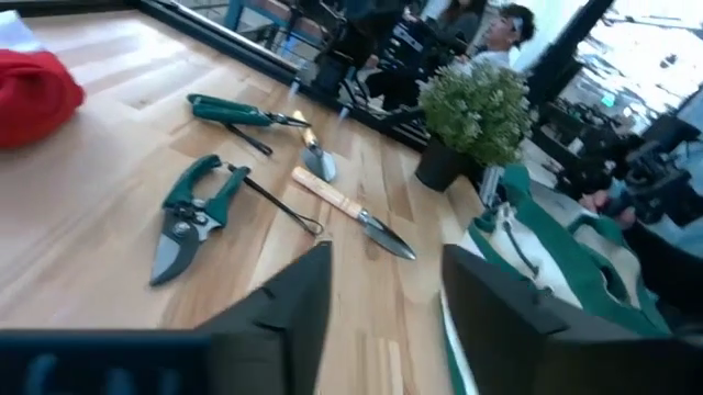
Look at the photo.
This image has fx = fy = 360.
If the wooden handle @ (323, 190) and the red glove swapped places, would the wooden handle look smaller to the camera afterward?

no

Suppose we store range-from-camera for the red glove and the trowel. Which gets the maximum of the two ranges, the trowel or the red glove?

the trowel

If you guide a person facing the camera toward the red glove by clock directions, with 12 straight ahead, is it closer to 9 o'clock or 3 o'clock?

3 o'clock

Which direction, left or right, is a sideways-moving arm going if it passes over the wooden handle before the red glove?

left

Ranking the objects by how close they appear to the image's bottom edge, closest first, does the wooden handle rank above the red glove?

yes

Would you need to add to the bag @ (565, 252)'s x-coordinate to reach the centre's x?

no

